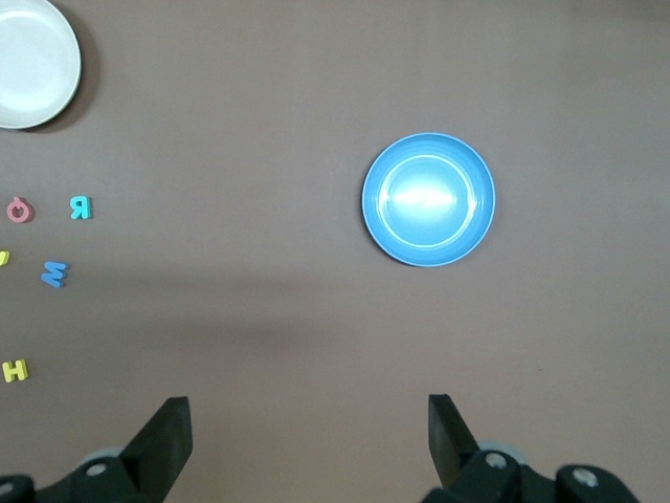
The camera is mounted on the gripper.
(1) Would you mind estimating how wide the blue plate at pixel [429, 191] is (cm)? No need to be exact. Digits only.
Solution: 20
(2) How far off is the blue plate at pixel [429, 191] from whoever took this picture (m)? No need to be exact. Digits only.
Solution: 0.61
